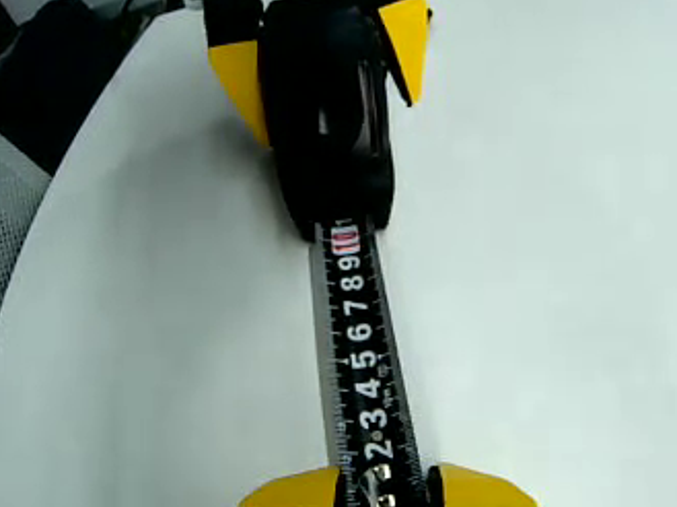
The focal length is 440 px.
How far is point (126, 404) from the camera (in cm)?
14.3
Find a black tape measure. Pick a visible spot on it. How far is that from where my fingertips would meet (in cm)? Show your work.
Where the fingertips would meet: pixel (402, 453), depth ≈ 12.5 cm
Black tape measure: pixel (369, 419), depth ≈ 12.8 cm
Forward = object depth - fingertip depth = 12.8 - 12.5 = 0.3 cm
Right of the fingertips ≈ -1.0 cm
Down from the fingertips ≈ -1.1 cm
Total distance = sqrt(forward^2 + right^2 + down^2) = sqrt(0.3^2 + (-1.0)^2 + (-1.1)^2) = 1.5 cm
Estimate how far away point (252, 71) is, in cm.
16.0
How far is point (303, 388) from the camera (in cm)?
14.8
